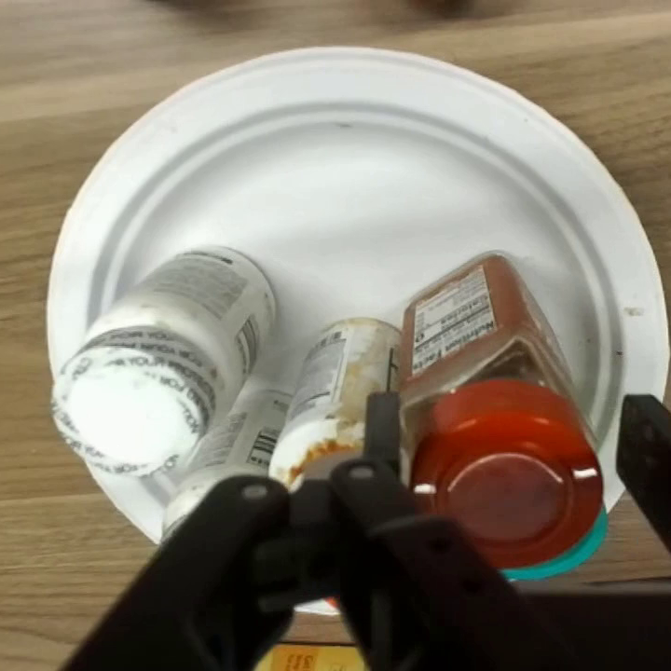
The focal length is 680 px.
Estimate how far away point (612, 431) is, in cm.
24.6
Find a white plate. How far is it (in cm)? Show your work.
Position in the image: (349, 161)
Edges: (90, 176), (665, 319)
Span in the image = √((665 − 90)² + (319 − 176)²) = 593 px
Actual span ≈ 19.3 cm
Distance from the camera = focal length × actual span ÷ span in the image = 680 × 19.3 ÷ 593 = 22.1 cm
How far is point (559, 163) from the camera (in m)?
0.208
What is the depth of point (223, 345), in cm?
19.6
